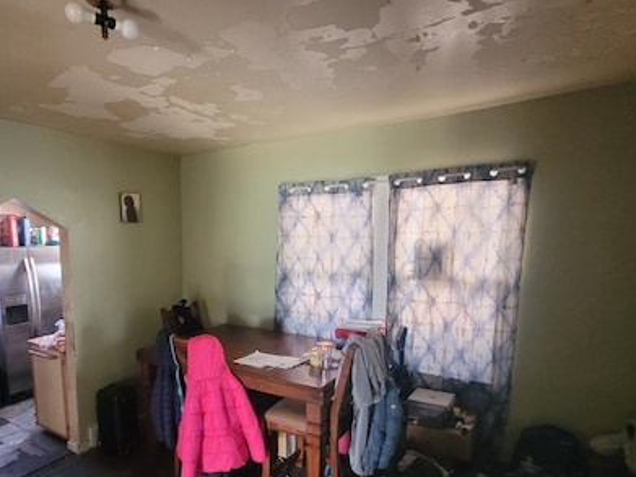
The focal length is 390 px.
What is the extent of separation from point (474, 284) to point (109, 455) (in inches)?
116

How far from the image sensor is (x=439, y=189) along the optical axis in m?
2.83

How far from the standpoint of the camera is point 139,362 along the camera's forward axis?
3.06m

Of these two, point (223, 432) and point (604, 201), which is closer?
point (223, 432)

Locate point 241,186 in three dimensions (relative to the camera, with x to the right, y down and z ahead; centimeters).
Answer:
(-73, -44, 351)

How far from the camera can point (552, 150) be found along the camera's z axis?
2.64 metres

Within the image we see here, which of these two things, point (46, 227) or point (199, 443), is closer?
point (199, 443)

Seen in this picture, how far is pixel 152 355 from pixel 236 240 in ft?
4.18

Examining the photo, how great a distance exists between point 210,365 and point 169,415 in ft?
1.85

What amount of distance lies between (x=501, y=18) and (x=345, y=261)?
5.89 ft

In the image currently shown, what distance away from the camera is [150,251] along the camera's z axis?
3422mm

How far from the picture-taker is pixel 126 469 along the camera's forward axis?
8.19 ft

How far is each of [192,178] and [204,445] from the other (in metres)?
2.49

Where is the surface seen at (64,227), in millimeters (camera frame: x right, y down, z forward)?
(-1918, -86, 2664)

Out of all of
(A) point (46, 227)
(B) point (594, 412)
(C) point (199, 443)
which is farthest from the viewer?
(A) point (46, 227)

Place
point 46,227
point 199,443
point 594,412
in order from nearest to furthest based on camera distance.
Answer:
point 199,443, point 594,412, point 46,227

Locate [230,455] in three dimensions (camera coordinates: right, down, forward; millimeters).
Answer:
(-532, 1288, 2128)

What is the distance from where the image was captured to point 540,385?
8.62ft

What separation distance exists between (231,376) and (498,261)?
180cm

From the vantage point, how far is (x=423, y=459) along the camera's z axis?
229 centimetres

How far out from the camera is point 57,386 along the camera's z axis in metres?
2.77

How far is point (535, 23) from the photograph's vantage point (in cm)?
170
